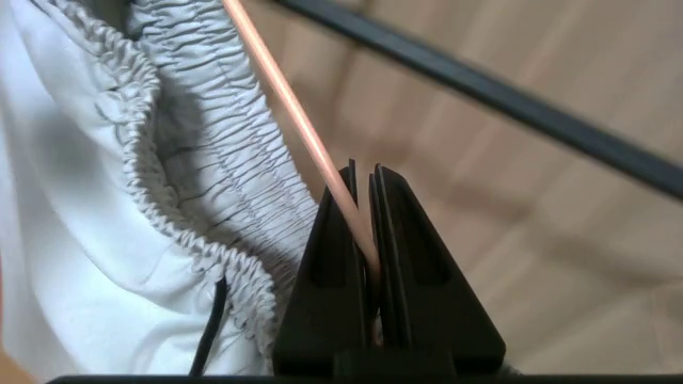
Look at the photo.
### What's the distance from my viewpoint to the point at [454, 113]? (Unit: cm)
43.3 centimetres

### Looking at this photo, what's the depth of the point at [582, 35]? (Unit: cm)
34.5 centimetres

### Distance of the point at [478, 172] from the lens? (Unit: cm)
48.0 centimetres

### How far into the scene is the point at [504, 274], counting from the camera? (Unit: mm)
599 millimetres

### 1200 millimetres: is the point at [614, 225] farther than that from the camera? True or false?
false

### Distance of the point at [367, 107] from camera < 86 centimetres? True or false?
true

